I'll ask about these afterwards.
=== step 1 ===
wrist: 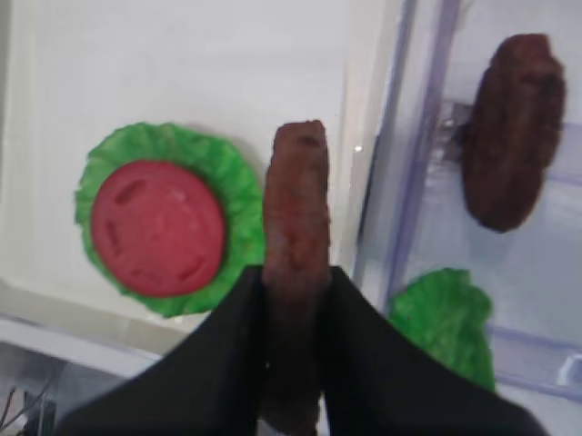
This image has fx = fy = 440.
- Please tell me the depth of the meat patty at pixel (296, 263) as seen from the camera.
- 9.8 centimetres
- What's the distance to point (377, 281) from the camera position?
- 27.3 centimetres
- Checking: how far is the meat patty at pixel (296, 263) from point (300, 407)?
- 3.5 centimetres
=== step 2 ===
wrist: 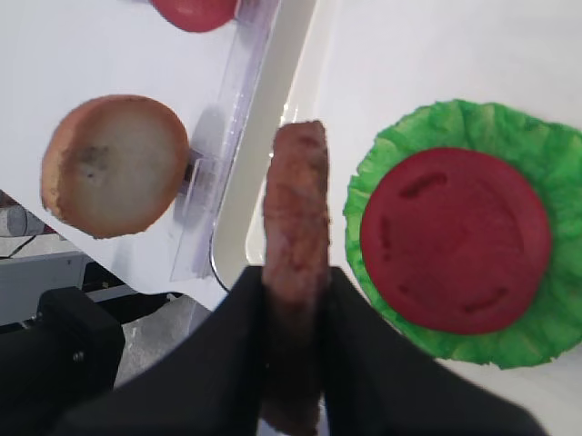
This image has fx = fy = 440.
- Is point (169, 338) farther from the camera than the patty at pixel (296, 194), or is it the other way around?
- Point (169, 338)
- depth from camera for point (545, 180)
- 18.5 centimetres
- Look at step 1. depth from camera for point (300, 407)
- 10.4 centimetres
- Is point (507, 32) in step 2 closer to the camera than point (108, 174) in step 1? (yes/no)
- Yes
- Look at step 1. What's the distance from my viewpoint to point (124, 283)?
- 26.5 centimetres
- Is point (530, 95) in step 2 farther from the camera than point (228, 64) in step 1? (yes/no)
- No
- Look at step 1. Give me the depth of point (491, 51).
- 24.7 centimetres
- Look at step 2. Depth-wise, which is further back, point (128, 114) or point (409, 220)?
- Point (128, 114)
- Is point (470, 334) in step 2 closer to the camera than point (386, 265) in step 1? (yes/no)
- Yes
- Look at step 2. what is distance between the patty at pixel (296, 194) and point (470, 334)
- 13.1 centimetres
